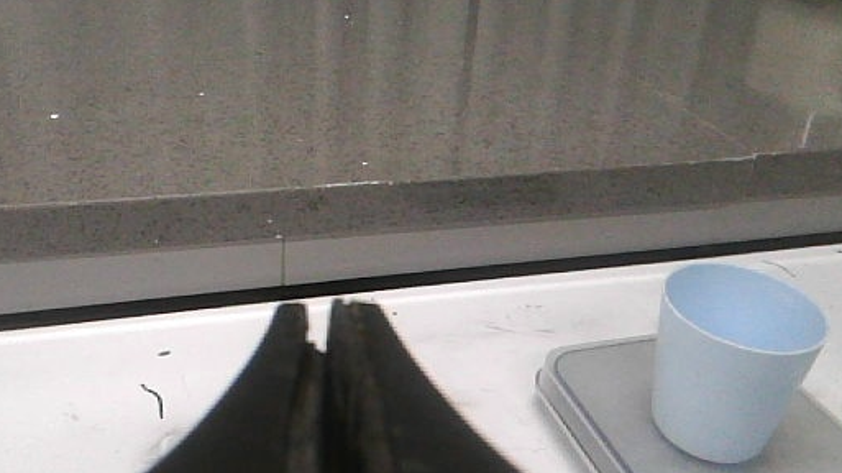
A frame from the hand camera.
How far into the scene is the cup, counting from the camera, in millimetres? About 379 millimeters.
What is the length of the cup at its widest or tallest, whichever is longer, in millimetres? Roughly 102 millimeters.
